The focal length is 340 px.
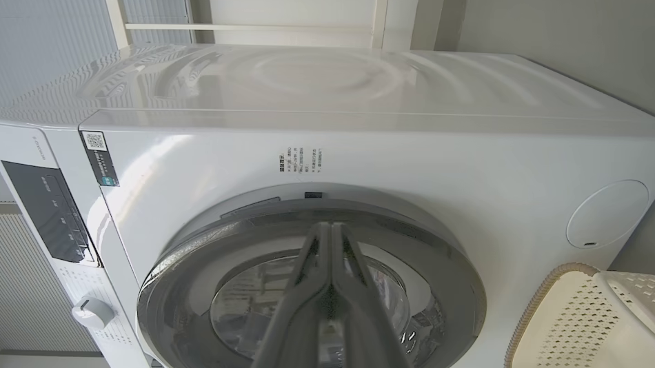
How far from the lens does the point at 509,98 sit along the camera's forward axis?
41.8cm

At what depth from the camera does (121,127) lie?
1.027ft

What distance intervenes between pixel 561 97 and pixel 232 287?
490 millimetres

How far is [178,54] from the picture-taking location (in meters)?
0.563

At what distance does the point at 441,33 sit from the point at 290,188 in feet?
2.477

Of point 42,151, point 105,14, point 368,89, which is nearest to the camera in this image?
point 42,151

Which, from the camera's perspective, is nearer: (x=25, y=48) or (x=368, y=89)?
(x=368, y=89)

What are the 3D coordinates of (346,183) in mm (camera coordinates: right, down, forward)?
(21, 0, 355)

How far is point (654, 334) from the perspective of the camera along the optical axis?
280mm

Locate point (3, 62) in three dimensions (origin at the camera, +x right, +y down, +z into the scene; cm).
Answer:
(-93.9, -35.3, 90.1)

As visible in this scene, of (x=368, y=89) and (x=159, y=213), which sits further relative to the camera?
(x=368, y=89)

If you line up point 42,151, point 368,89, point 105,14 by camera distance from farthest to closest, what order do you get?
point 105,14, point 368,89, point 42,151

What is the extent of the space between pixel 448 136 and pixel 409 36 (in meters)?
0.821

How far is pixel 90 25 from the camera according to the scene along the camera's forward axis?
0.873 meters

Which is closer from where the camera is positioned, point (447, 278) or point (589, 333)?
point (447, 278)

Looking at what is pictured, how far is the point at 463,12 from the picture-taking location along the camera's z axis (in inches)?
33.90

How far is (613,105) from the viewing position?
0.407 m

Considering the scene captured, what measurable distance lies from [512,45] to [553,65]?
138mm

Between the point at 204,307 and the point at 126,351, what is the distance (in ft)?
0.552

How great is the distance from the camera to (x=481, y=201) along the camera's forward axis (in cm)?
37.3

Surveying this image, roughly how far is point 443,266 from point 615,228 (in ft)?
0.774

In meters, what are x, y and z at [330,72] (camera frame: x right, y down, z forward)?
(0.006, -0.165, 0.491)

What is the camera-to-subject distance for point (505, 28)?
2.279ft
